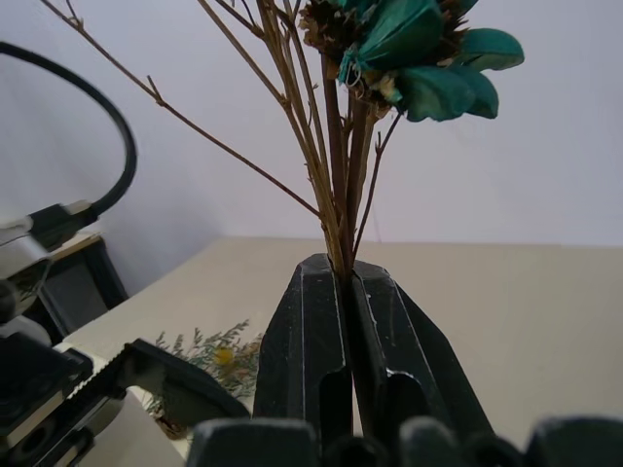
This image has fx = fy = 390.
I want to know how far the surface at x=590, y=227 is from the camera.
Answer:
46.6 cm
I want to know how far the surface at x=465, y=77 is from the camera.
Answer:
7.6 cm
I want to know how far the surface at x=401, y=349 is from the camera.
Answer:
6.3 cm
